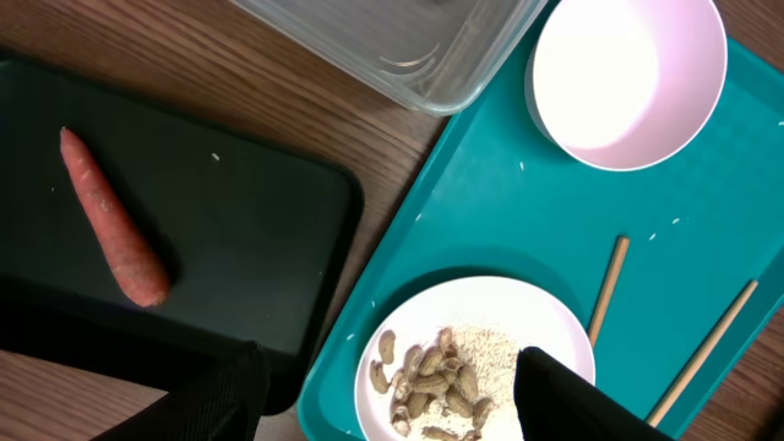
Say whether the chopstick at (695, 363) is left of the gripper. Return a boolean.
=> False
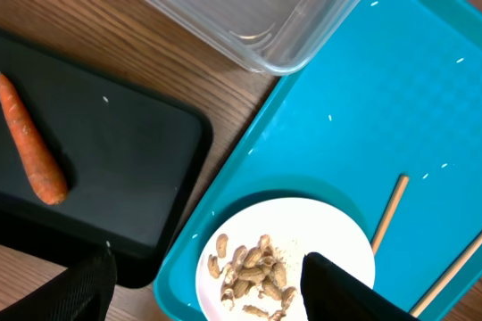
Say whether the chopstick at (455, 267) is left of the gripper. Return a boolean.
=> False
